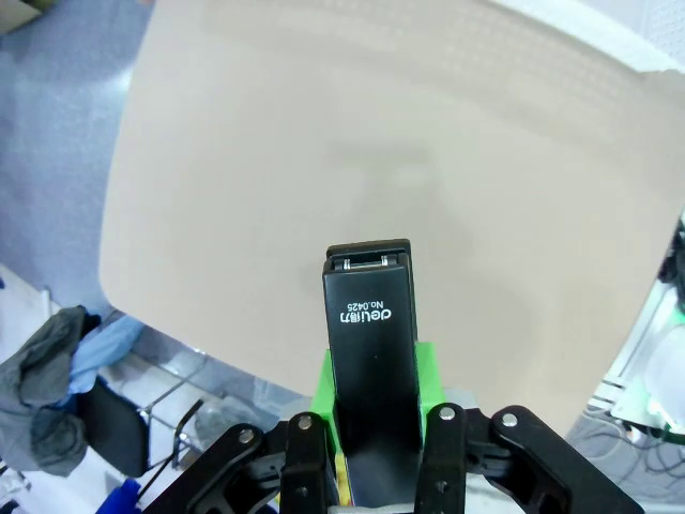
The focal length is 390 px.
How far apart are pixel (54, 72) and pixel (541, 187) in real space, point to point in centimetres? No need to be exact.
213
How far apart are pixel (411, 45) and pixel (414, 157) in real space, point to point in centimetres? No need to be exact.
10
How far apart are pixel (61, 131) and pixel (386, 495) in real space, point to point in centimetres? No need to be exact.
203
